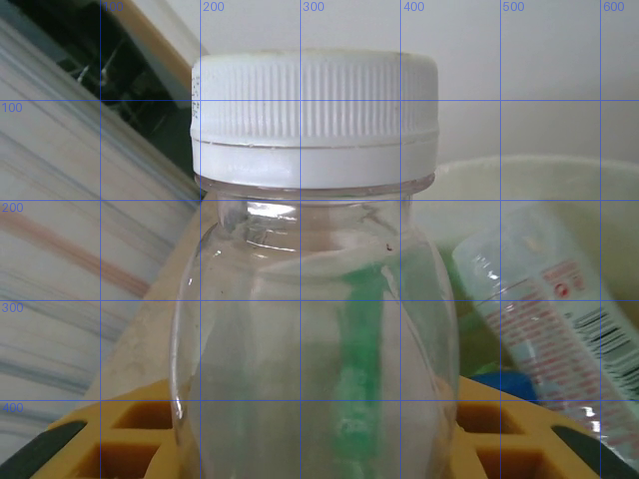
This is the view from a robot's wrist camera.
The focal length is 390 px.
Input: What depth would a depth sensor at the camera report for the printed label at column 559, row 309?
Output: About 162 mm
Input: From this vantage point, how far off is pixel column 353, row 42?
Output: About 444 mm
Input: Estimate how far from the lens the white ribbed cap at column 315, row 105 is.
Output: About 57 mm
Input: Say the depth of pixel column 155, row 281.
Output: About 826 mm
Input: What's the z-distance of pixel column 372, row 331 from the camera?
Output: About 63 mm
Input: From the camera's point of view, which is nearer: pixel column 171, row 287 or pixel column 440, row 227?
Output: Pixel column 440, row 227
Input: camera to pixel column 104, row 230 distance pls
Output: About 806 mm
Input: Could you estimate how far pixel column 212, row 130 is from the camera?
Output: About 64 mm
